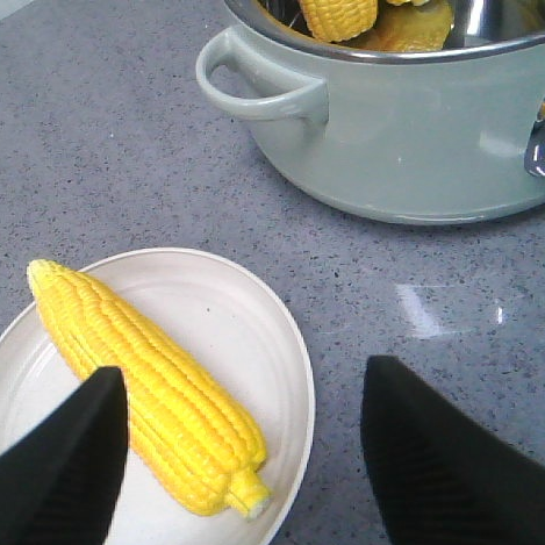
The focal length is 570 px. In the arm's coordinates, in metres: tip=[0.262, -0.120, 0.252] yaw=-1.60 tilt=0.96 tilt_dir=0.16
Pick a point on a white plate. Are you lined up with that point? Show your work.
White plate: at (212, 305)
Going straight down, the gripper lands at: (332, 520)
Error right in the picture: about -0.060 m
Error up in the picture: about 0.118 m
Picture right, in the arm's axes = (cos(yaw), sin(yaw)) = (cos(-1.60), sin(-1.60)) = (-0.029, -1.000)
Picture up, in the arm's axes = (-sin(yaw), cos(yaw)) = (1.000, -0.029)
Move = error right * picture right + error up * picture up = -0.060 * (-0.029, -1.000) + 0.118 * (1.000, -0.029) = (0.120, 0.057) m
Goal = tip + move = (0.262, -0.120) + (0.120, 0.057) = (0.382, -0.063) m
Length of the move = sqrt(0.120^2 + 0.057^2) = 0.133 m
Lined up (within 0.02 m)? 0.133 >= 0.02, so no
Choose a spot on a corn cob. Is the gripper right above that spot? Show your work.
Corn cob: at (199, 440)
Going straight down, the gripper lands at: (332, 520)
Error right in the picture: about -0.054 m
Error up in the picture: about 0.029 m
Picture right, in the arm's axes = (cos(yaw), sin(yaw)) = (cos(-1.60), sin(-1.60)) = (-0.029, -1.000)
Picture up, in the arm's axes = (-sin(yaw), cos(yaw)) = (1.000, -0.029)
Move = error right * picture right + error up * picture up = -0.054 * (-0.029, -1.000) + 0.029 * (1.000, -0.029) = (0.031, 0.053) m
Goal = tip + move = (0.262, -0.120) + (0.031, 0.053) = (0.293, -0.067) m
Length of the move = sqrt(0.031^2 + 0.053^2) = 0.061 m
Lined up (within 0.02 m)? 0.061 >= 0.02, so no
